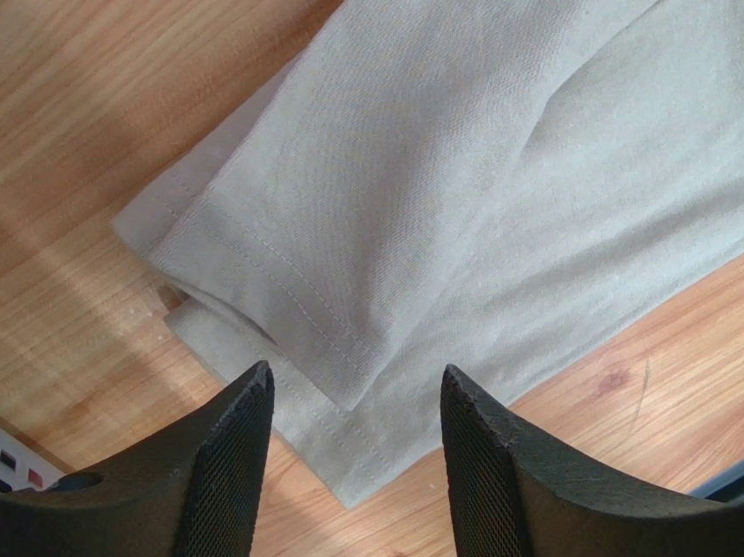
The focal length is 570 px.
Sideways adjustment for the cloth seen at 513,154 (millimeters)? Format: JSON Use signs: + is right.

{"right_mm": 47}

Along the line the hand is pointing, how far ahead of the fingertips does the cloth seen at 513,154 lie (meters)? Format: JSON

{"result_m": 0.064}

